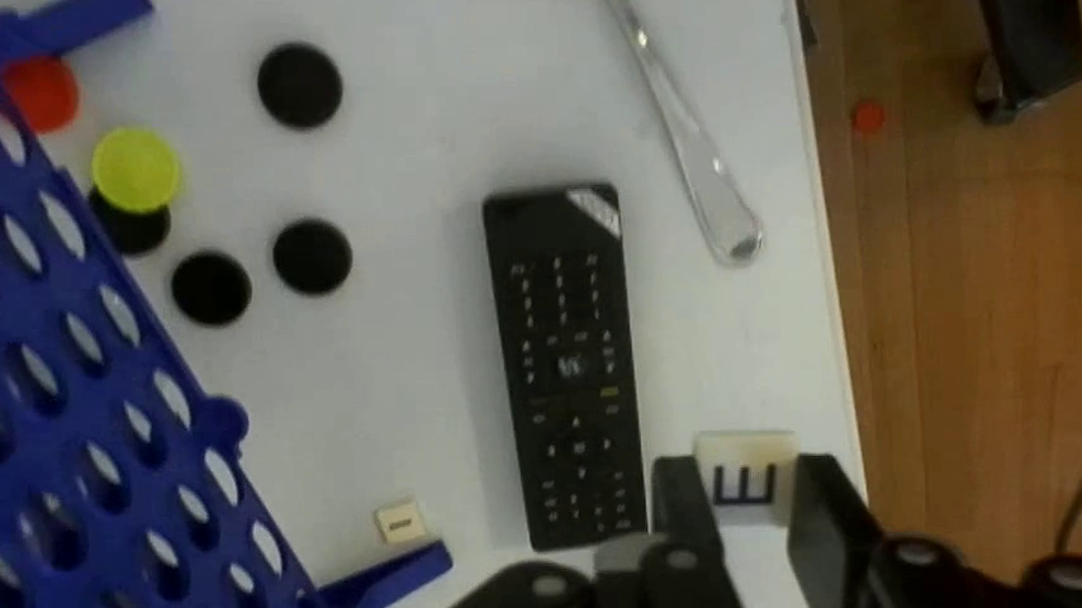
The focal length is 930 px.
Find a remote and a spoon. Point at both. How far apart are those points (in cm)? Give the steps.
Remote: at (553, 227), depth: about 36.8 cm
Spoon: at (726, 218), depth: about 38.9 cm
Difference in the image plane: about 7.2 cm
Depth difference = 38.9 - 36.8 = 2.1 cm
Distance = sqrt(difference in the image plane^2 + depth difference^2) = sqrt(7.2^2 + 2.1^2) = 7.5 cm
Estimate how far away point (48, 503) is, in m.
0.27
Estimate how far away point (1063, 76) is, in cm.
84.1
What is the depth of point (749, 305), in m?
0.41
